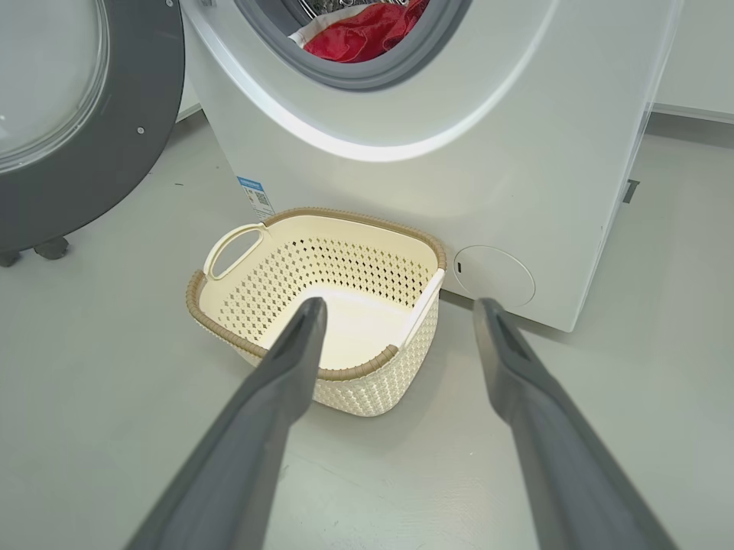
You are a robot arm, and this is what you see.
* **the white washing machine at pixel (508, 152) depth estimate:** 36.9 centimetres
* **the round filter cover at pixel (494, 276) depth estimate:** 48.4 centimetres
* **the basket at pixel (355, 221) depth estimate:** 52.6 centimetres
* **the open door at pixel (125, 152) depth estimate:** 46.3 centimetres
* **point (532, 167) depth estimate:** 36.6 centimetres
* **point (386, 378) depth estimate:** 38.7 centimetres
